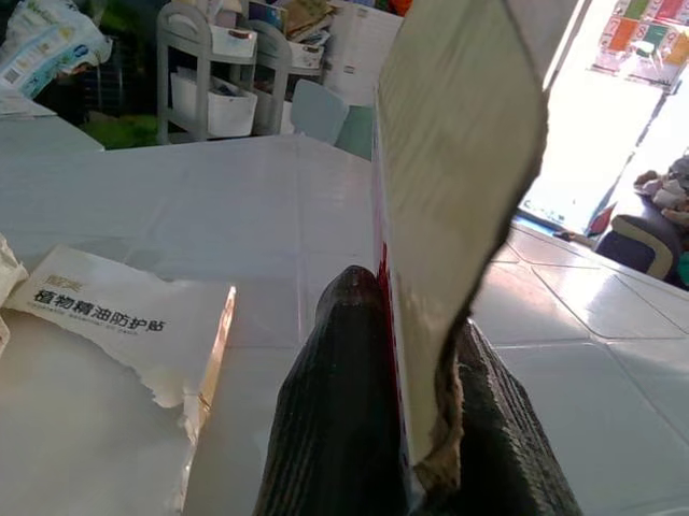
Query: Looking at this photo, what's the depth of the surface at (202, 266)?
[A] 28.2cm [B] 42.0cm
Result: [A] 28.2cm
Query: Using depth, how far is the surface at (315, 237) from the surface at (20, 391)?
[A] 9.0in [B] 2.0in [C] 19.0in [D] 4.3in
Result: [A] 9.0in
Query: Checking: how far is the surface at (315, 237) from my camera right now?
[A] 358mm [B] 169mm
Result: [A] 358mm
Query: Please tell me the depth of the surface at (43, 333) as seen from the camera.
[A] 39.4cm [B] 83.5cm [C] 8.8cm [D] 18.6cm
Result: [D] 18.6cm
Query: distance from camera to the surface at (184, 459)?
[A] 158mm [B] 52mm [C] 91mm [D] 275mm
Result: [A] 158mm
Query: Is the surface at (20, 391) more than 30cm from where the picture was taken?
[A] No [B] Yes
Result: [A] No
